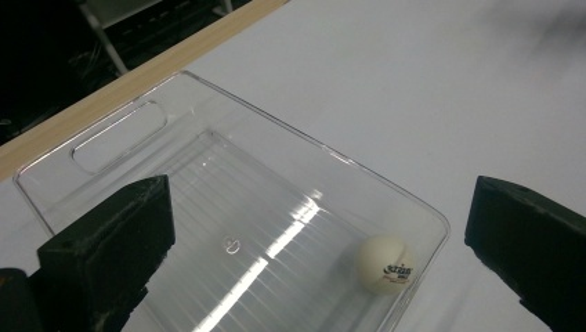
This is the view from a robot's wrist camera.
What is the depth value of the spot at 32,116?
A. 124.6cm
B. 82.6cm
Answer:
A
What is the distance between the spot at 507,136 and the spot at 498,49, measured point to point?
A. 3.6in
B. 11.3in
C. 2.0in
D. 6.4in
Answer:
D
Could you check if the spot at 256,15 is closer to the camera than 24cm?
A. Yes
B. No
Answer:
B
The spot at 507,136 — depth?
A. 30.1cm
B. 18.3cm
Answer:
A
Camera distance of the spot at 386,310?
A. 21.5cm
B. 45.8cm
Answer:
A
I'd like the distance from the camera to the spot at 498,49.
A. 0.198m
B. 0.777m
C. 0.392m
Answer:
C
